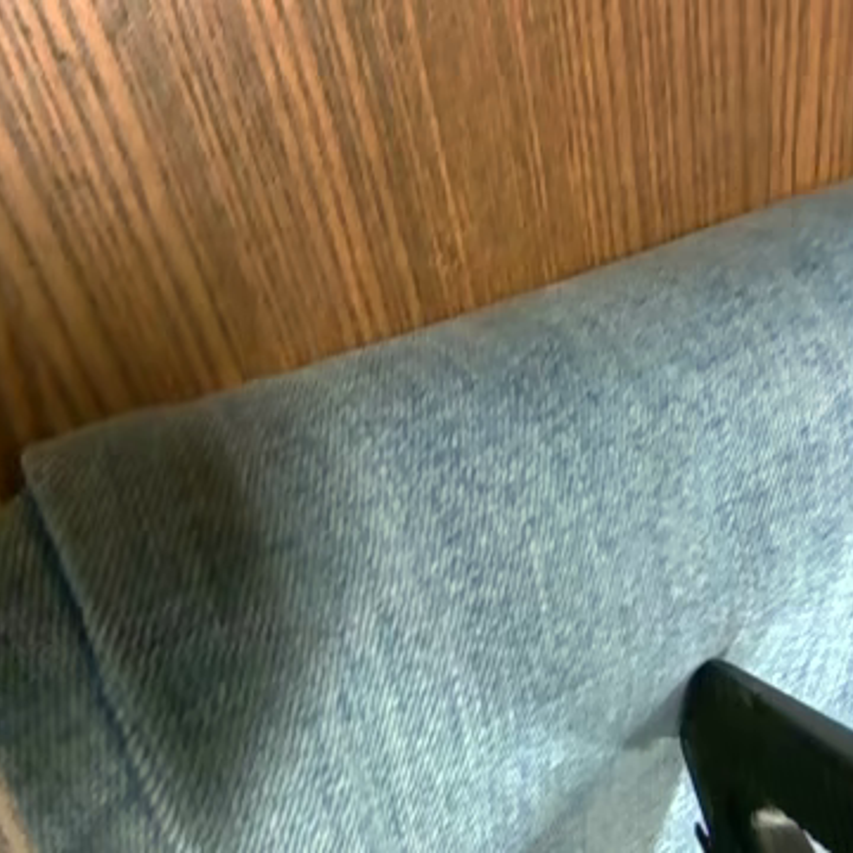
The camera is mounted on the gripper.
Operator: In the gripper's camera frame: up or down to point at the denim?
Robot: up
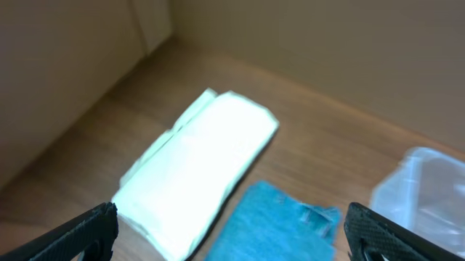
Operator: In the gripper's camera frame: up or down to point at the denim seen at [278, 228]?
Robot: down
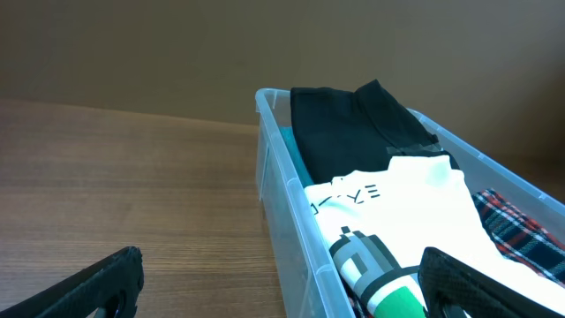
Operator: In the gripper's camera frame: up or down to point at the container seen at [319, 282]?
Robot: down
